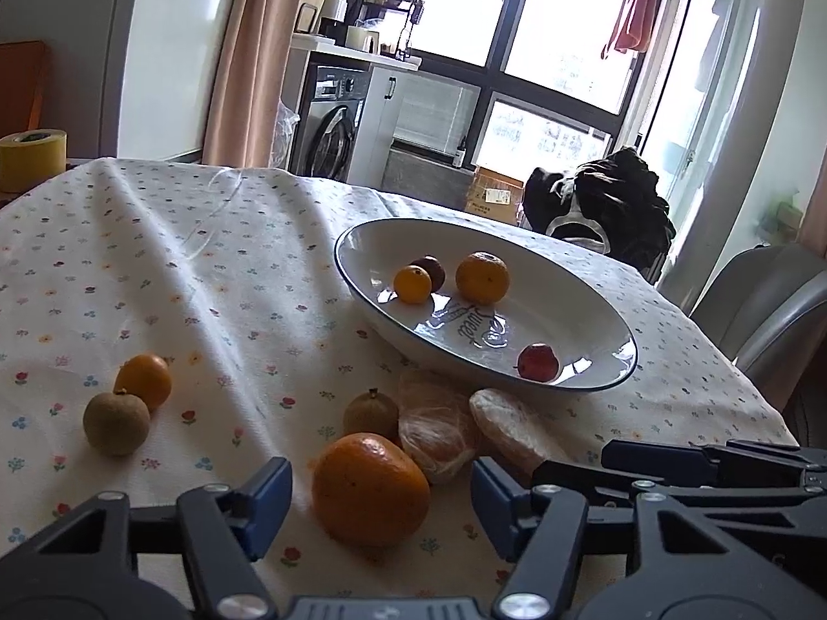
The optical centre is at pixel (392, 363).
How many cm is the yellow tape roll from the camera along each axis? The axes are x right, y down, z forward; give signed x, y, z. (-34.5, -18.9, 34.9)
